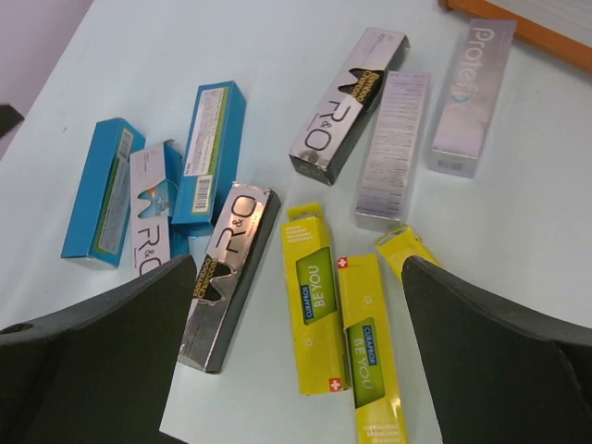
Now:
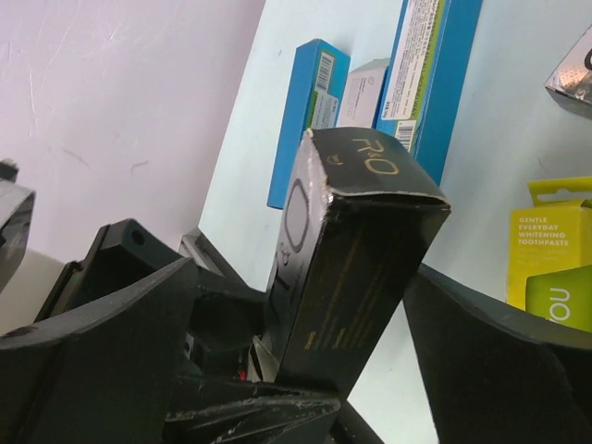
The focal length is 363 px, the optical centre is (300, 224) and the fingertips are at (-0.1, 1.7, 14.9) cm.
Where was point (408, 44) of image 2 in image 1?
[201, 128]
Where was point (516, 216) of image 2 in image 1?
[284, 227]
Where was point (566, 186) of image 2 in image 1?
[307, 210]
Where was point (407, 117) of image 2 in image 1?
[205, 173]
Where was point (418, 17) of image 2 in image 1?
[207, 112]
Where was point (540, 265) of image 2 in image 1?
[301, 252]
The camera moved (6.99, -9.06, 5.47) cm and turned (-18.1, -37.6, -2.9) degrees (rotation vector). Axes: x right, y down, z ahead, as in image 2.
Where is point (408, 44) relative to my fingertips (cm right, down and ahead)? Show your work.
Same point in image 1: (201, 128)
Lens distortion: small
Without the rotation = (201, 128) rotated by (18.1, 37.6, 2.9) degrees = (465, -23)
Parallax in y = -23 - 44 = -67 px
Pixels from centre = -23 - 224 = -247 px
Depth = (focal length · move down - pixels from centre · move ahead) / parallax = (363 · (-9.06) - (-247) · 5.47) / (-67) = (-3288.78 - (-1351.09)) / (-67) = -1937.69 / (-67) = 28.9 cm
Right of the camera = (x - centre x) · depth / focal length = (408 - 300) · 28.9 / 363 = 8.6 cm
Down from the camera = (y - centre y) · depth / focal length = (44 - 224) · 28.9 / 363 = -14.3 cm
Offset = (right, down, depth) - fingertips = (8.6, -14.3, 28.9) - (-0.1, 1.7, 14.9) = (8.7, -16.0, 14.0) cm
Between the fingers? no
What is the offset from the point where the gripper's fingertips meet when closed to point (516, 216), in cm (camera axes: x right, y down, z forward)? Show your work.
Same point in image 1: (284, 227)
Lens distortion: small
Without the rotation = (284, 227) rotated by (18.1, 37.6, 2.9) degrees = (568, 97)
Parallax in y = 97 - 216 = -119 px
Pixels from centre = 97 - 224 = -127 px
Depth = (focal length · move down - pixels from centre · move ahead) / parallax = (363 · (-9.06) - (-127) · 5.47) / (-119) = (-3288.78 - (-694.69)) / (-119) = -2594.09 / (-119) = 21.8 cm
Right of the camera ≈ 13.2 cm
Down from the camera ≈ -0.5 cm
Offset = (right, down, depth) - fingertips = (13.2, -0.5, 21.8) - (-0.1, 1.7, 14.9) = (13.3, -2.2, 6.9) cm
Between the fingers? no
